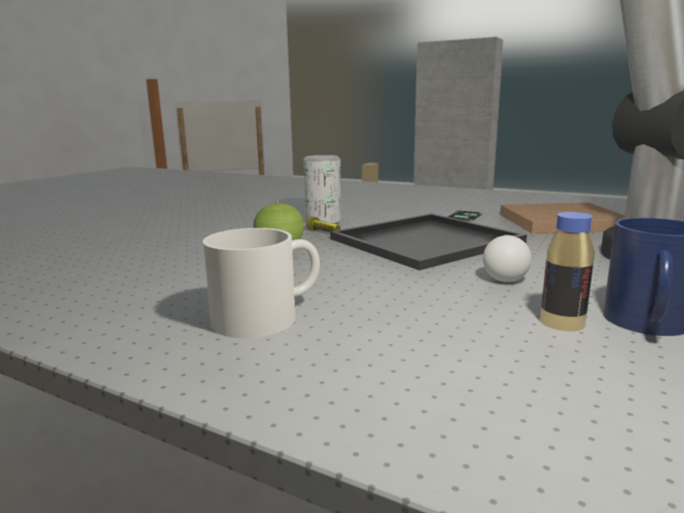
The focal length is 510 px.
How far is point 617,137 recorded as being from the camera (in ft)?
2.30

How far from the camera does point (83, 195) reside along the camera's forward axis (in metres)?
1.31

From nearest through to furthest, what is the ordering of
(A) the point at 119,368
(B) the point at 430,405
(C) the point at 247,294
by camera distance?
(B) the point at 430,405 < (A) the point at 119,368 < (C) the point at 247,294

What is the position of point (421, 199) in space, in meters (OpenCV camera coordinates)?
(0.181, -0.130, 1.178)

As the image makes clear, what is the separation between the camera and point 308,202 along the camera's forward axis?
36.78 inches

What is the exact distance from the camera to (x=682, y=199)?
666 mm

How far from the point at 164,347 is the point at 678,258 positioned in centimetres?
47.2

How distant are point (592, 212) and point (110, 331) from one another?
2.657 feet

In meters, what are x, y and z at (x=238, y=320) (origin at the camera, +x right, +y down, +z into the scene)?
(-0.098, 0.060, 0.485)

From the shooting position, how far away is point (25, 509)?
110.7cm

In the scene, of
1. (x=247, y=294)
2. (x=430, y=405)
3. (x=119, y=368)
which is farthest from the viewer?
(x=247, y=294)

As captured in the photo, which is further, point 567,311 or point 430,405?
point 567,311

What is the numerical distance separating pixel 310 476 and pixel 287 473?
1.8cm

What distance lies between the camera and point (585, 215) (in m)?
0.48

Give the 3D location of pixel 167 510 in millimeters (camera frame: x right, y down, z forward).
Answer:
(-372, 543, 1096)

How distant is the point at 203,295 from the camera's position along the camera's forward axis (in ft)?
1.98

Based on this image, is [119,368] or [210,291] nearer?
[119,368]

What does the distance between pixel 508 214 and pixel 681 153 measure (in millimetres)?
354

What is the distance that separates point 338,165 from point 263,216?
0.23 m

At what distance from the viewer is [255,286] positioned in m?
0.48

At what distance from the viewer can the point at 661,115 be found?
62.7cm

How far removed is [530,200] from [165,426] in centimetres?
97.7

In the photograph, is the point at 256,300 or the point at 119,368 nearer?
the point at 119,368
